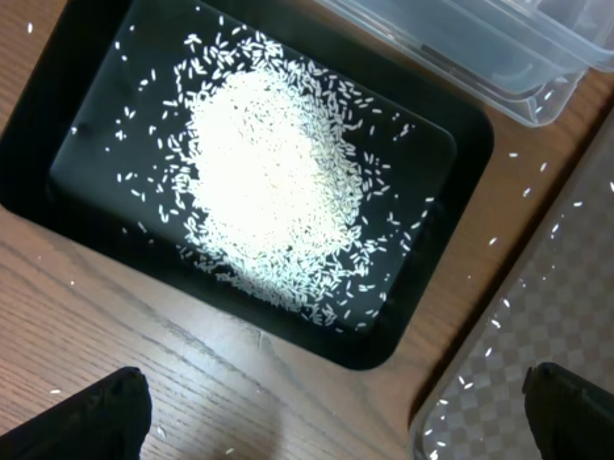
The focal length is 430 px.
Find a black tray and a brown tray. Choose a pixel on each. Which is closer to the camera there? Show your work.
Black tray: at (55, 185), depth ≈ 28.8 cm
Brown tray: at (592, 310), depth ≈ 32.0 cm
Comparison: 28.8 < 32.0
Answer: black tray
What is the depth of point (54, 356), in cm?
29.6
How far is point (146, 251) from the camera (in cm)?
29.5
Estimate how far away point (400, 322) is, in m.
0.292
